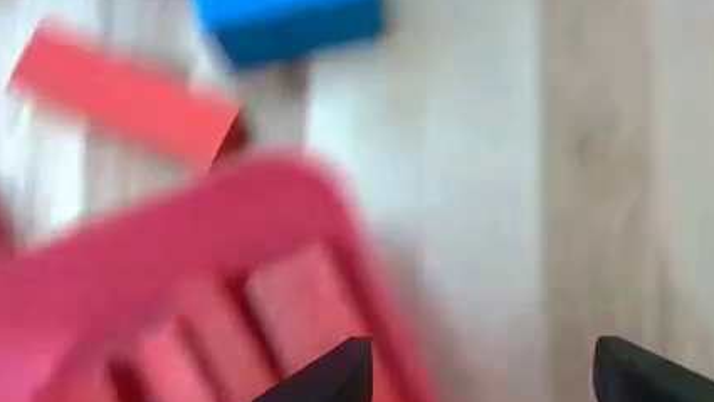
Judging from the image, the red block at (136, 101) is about 8 cm long.
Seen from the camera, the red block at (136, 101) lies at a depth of 18 cm.
